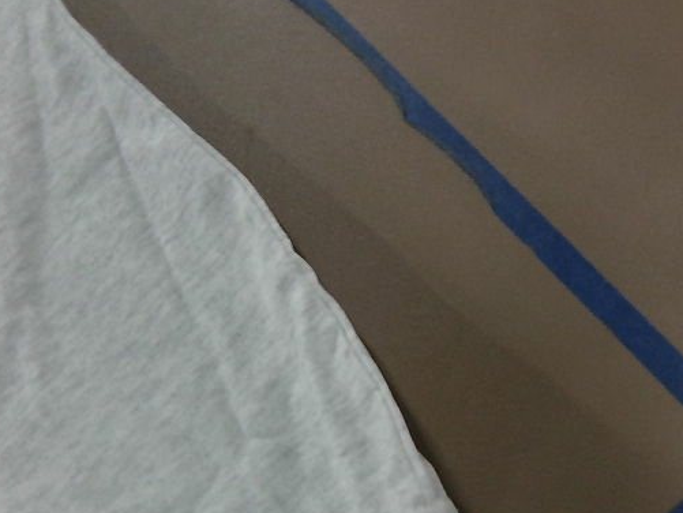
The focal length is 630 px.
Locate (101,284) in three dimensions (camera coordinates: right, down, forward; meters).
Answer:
(-0.079, 0.009, 0.213)

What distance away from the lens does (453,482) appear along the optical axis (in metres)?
0.183

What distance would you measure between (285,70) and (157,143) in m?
0.049

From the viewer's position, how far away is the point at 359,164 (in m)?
0.203

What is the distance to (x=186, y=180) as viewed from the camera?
0.210 metres

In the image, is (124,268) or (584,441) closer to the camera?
(584,441)

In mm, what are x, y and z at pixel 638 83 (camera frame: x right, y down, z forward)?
(91, -53, 190)

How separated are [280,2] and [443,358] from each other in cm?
13.0

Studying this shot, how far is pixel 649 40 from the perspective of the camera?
0.192 meters

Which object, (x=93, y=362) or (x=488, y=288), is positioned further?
(x=93, y=362)

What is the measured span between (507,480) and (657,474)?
0.042 m

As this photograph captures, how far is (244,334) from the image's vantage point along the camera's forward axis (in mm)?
201

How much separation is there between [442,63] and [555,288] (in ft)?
0.263

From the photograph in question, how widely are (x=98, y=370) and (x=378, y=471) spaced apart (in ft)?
0.319

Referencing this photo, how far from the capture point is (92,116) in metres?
0.221

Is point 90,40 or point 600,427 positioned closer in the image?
point 600,427

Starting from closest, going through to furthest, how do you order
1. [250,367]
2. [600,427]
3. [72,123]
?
[600,427]
[250,367]
[72,123]

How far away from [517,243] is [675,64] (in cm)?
7.3

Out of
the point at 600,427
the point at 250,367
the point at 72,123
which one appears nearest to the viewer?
the point at 600,427

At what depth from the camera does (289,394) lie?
0.196 meters

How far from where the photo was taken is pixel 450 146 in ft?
0.651

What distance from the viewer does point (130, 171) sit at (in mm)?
216

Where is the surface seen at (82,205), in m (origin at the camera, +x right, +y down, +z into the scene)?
(-0.087, -0.017, 0.218)
